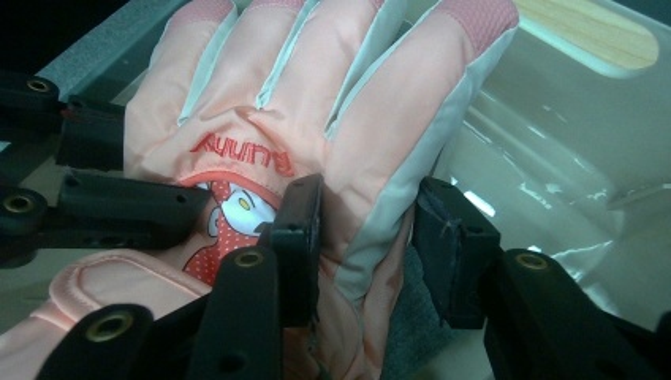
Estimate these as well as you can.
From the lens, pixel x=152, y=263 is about 8.4 cm away.
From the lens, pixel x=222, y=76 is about 10.2 cm away.
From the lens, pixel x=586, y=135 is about 15.2 cm away.
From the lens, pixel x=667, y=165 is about 12.8 cm away.
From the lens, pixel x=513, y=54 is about 15.4 cm away.
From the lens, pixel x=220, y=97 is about 10.0 cm away.
